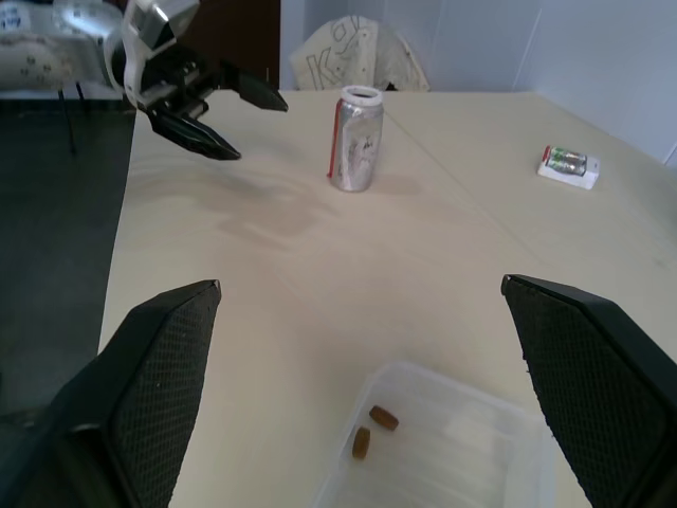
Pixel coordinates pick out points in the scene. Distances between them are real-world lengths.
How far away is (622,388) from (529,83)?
0.999 m

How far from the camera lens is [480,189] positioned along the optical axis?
524 mm

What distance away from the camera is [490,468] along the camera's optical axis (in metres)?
0.247

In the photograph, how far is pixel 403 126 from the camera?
0.661 metres

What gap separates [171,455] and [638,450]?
2.87 inches

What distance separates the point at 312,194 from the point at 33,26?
11.02 inches

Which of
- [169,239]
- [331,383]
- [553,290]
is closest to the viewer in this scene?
[553,290]

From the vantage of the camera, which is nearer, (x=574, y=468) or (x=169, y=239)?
(x=574, y=468)

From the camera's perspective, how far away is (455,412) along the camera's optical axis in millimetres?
273

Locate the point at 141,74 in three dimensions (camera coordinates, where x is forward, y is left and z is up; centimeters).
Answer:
(32.5, 15.0, 13.8)

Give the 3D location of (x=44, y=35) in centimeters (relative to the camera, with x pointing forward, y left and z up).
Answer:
(33.1, 22.9, 17.1)

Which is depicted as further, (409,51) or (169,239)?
(409,51)

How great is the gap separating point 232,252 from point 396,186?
0.741 feet

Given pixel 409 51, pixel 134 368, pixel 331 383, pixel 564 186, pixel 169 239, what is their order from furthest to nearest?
1. pixel 409 51
2. pixel 564 186
3. pixel 169 239
4. pixel 331 383
5. pixel 134 368

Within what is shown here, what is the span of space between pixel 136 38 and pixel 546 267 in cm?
40.9

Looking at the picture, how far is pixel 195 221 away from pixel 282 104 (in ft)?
0.469

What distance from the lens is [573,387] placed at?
75 mm

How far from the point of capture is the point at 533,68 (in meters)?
0.888

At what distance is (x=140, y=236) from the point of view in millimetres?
377

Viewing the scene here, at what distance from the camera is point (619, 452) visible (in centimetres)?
6.3

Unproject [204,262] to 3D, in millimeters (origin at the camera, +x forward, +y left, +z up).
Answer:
(361, 111, -11)

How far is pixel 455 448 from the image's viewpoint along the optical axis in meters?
0.254
